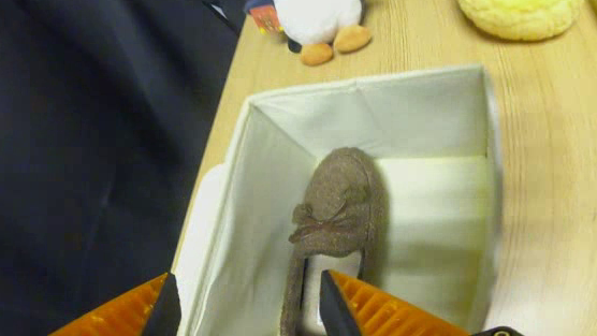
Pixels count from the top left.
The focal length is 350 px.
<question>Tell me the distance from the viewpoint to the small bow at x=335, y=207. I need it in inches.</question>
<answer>about 12.7 in</answer>
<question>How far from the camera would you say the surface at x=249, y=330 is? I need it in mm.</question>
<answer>about 293 mm</answer>
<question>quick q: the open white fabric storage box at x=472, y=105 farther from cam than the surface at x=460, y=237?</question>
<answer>no</answer>
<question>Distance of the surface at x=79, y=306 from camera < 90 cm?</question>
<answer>yes</answer>
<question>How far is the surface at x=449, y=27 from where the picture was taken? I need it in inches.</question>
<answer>about 16.2 in</answer>
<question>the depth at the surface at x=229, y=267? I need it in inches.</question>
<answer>about 10.3 in</answer>
